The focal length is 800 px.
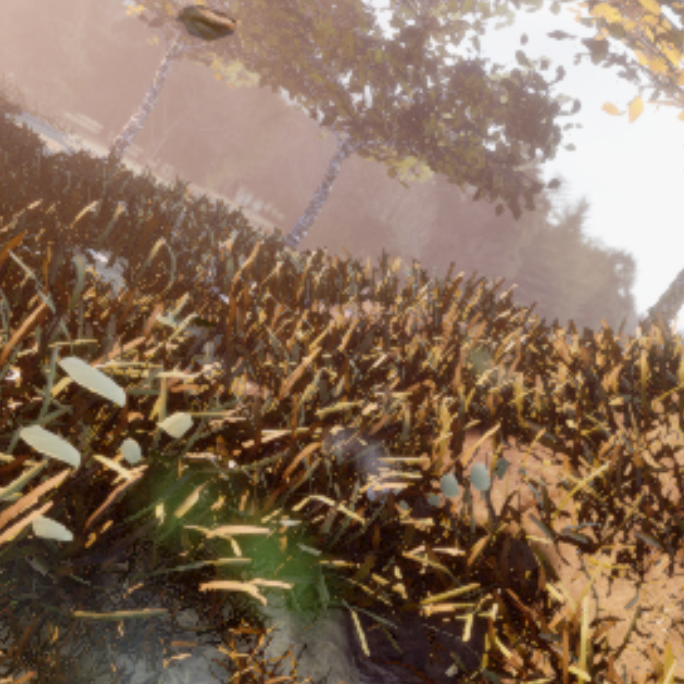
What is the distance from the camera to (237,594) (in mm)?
6930

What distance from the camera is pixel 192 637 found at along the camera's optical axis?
627 centimetres

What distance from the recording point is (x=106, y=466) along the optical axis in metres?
6.51

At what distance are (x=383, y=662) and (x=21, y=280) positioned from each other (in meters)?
5.83

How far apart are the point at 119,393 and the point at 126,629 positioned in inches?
79.3

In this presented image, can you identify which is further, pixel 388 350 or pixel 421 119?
pixel 421 119

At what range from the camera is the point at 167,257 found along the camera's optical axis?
625 inches

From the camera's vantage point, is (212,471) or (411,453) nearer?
(212,471)

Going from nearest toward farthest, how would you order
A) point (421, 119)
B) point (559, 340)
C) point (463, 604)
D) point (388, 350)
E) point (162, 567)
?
point (162, 567)
point (463, 604)
point (388, 350)
point (559, 340)
point (421, 119)

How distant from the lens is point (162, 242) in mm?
12469

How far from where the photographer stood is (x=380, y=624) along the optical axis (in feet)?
25.1

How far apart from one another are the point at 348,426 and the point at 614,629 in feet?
11.9

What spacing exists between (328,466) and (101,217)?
1016cm

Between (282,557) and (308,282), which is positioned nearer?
(282,557)

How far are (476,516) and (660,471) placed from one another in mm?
2582

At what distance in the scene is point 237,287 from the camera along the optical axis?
46.9 feet

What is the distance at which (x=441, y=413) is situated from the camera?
10.3m

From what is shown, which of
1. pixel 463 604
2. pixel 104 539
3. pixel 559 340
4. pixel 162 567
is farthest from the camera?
pixel 559 340

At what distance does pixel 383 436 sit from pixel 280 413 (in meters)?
1.39

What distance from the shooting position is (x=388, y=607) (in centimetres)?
782

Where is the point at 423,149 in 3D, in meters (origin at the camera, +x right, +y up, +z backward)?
(3.39, 7.39, -32.07)

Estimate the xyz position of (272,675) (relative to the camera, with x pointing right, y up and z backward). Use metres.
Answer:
(-0.49, -2.49, -5.88)

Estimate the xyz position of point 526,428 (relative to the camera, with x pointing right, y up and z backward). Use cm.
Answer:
(235, -112, -980)
